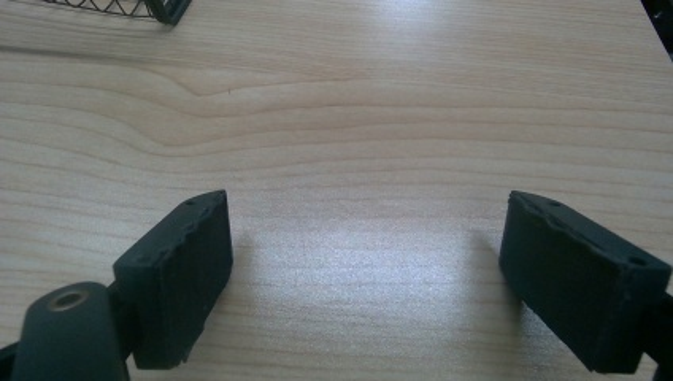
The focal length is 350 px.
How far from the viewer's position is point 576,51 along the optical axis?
15.0 centimetres

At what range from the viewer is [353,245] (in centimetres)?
10.8

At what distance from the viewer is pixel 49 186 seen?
0.116 m

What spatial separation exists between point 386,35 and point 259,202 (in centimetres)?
9.6

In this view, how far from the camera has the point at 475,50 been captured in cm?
15.0

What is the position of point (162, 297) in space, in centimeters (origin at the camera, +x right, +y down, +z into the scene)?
(-3.1, 1.9, 6.1)

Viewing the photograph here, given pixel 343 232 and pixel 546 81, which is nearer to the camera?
pixel 343 232

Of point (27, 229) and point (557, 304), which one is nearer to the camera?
point (557, 304)

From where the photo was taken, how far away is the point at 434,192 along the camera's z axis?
0.384 ft

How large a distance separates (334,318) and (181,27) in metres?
0.143

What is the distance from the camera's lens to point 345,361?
9.2 cm

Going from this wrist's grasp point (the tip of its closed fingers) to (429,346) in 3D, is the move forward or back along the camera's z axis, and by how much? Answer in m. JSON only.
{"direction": "back", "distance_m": 0.018}

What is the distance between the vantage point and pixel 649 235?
0.111 m

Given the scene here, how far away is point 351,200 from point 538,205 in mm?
55

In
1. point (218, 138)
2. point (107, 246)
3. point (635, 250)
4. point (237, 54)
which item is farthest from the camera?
point (237, 54)

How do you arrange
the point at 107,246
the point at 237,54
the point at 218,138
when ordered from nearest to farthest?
the point at 107,246 → the point at 218,138 → the point at 237,54

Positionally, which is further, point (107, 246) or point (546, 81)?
point (546, 81)

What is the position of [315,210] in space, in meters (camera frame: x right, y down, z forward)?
(-0.007, 0.007, 0.113)

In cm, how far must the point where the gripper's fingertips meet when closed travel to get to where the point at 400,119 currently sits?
4.1

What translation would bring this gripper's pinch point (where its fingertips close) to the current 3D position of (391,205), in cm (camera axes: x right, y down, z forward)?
(1.0, -0.1, 0.2)

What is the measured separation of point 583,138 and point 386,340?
105mm

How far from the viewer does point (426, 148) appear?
0.125 m

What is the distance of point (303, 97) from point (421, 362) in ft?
0.329

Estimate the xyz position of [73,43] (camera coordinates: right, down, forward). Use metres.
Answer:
(-0.115, -0.065, 0.151)

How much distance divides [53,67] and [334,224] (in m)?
0.138

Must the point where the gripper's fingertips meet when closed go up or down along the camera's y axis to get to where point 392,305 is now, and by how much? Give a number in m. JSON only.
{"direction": "down", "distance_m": 0.027}

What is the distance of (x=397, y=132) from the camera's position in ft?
0.421
